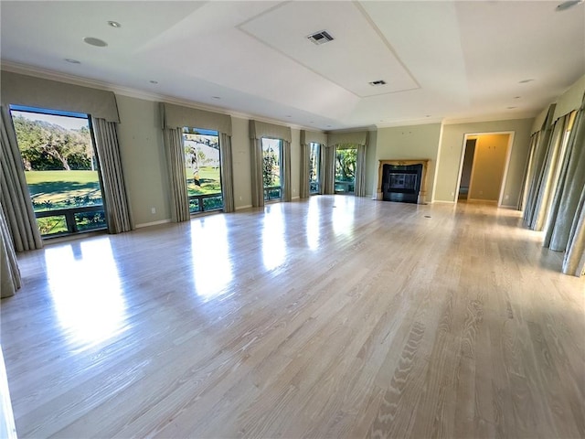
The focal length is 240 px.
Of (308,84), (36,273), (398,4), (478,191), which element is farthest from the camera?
(478,191)

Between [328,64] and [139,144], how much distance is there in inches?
155

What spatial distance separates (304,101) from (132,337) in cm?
531

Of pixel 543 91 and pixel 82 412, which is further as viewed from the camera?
pixel 543 91

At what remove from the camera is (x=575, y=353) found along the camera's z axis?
1682 mm

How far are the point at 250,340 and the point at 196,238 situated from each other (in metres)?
2.97

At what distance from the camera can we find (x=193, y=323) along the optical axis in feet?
6.61

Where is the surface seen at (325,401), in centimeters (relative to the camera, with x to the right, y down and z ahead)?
(18, 100, 134)

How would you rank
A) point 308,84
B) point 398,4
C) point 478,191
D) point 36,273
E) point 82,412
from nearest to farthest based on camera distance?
point 82,412 < point 398,4 < point 36,273 < point 308,84 < point 478,191

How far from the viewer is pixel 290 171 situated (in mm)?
8562

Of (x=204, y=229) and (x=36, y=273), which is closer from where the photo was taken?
(x=36, y=273)

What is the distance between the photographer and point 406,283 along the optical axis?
267 cm

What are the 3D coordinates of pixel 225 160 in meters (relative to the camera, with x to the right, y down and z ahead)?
(-1.78, -1.56, 6.47)

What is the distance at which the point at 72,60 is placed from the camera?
3.32m

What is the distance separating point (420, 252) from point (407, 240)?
0.59m

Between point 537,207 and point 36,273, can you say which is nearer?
point 36,273

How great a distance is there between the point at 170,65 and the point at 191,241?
105 inches

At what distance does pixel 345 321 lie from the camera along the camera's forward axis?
2.04 meters

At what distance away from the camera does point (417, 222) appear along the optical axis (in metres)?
5.53

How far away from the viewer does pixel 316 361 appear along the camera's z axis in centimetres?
162

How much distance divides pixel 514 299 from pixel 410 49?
3114mm

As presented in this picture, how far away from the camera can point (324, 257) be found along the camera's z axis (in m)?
3.43

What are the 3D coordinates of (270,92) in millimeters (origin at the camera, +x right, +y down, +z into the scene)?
(-441, -2494, 4812)
